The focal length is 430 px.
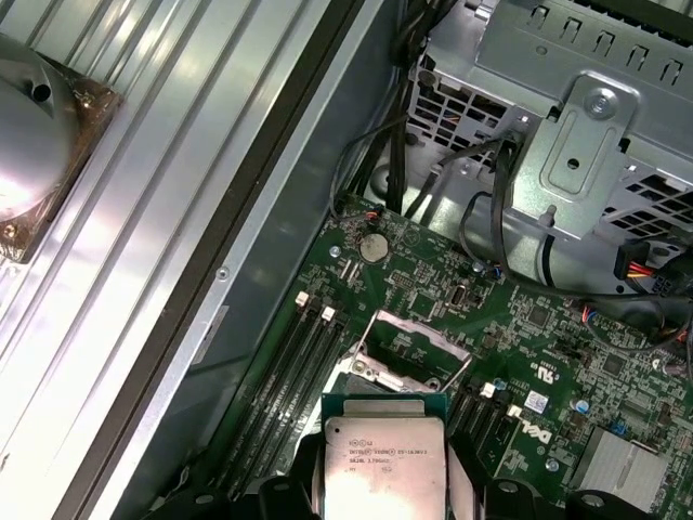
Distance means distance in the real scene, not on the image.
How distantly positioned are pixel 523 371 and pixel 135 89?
1.222 feet

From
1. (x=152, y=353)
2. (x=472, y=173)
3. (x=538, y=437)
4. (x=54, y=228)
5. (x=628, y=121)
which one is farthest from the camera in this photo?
(x=54, y=228)

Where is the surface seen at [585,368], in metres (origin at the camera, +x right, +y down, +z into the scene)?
(0.163, 0.070, 0.289)

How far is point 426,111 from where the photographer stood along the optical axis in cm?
28.4

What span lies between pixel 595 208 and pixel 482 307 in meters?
0.103

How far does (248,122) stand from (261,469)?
10.34 inches

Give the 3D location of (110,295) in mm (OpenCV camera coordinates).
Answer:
(-186, 23, 338)

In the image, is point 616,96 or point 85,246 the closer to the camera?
point 616,96

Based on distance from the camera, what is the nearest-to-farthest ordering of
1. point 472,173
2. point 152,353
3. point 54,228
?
point 152,353, point 472,173, point 54,228

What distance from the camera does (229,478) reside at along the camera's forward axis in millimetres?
292

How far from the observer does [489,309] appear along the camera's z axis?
29.7 centimetres

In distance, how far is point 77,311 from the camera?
338 mm

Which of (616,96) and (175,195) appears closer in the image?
(616,96)

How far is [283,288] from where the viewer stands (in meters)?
0.297

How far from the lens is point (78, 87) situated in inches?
13.56

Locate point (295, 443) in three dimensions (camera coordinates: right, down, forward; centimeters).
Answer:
(-3.4, 12.1, 29.2)

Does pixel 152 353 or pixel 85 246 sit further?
pixel 85 246

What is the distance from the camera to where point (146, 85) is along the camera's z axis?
35.3cm

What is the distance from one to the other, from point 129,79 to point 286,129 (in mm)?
269

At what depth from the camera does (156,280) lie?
0.339 metres

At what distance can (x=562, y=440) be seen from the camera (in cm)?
28.5

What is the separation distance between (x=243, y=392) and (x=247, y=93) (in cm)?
23.6

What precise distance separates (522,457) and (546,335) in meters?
0.083
